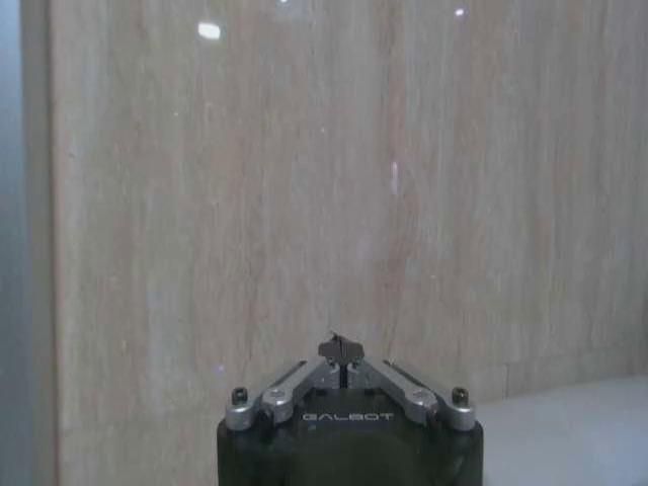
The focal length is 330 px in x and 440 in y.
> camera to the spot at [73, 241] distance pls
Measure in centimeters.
30.3 cm.
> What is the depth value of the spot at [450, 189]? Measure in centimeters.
Looks like 45.0 cm.
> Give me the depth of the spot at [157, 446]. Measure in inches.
13.1 in, roughly.
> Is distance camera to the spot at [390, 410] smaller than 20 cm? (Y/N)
Y
